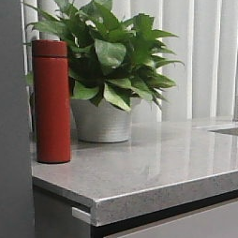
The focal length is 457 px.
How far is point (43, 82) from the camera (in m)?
0.914
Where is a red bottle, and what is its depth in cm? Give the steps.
Pixel: (52, 101)
Edge pixels: (34, 102), (70, 101)
Span in pixels = √((70 - 34)² + (102 - 101)²) = 36 px
Real span ≈ 7.1 cm
Distance from the camera = focal length × real span / span in pixels = 457 × 7.1 / 36 = 90.1 cm
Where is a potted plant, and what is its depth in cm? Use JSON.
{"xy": [103, 65], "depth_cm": 109.2}
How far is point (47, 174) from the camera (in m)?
0.865
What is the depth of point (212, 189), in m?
0.898
